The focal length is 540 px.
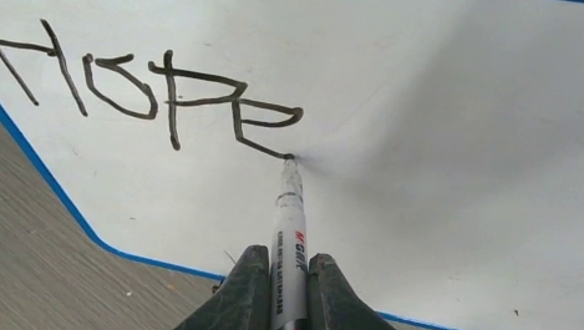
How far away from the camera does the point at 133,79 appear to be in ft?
0.595

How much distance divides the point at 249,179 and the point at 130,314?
0.182 m

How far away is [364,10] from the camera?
5.24 inches

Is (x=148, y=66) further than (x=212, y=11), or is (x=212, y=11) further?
(x=148, y=66)

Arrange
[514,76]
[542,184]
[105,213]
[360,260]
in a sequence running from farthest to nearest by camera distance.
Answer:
1. [105,213]
2. [360,260]
3. [542,184]
4. [514,76]

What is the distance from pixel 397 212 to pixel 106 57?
114mm

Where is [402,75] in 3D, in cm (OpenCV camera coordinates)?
(3.0, -2.4, 14.4)

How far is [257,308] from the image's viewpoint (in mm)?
102

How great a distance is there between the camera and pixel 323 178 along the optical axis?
19.5 centimetres

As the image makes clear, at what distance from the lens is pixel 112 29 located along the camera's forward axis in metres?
0.164

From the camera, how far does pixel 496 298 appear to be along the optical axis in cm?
22.4

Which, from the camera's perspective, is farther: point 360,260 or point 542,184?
point 360,260

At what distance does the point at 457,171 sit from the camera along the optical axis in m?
0.168

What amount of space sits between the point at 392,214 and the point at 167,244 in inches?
5.28

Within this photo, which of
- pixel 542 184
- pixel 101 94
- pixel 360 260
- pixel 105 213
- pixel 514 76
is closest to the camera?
pixel 514 76

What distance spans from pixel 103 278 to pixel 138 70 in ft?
0.692

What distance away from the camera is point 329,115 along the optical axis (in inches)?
6.58

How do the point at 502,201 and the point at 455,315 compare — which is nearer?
the point at 502,201

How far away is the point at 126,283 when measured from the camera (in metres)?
0.343

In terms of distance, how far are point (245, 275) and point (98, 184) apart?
0.156 meters

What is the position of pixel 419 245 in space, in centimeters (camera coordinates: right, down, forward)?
(5.1, 3.2, 21.2)

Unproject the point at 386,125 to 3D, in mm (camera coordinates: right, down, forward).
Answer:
(28, -12, 162)

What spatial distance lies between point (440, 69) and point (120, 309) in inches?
11.04
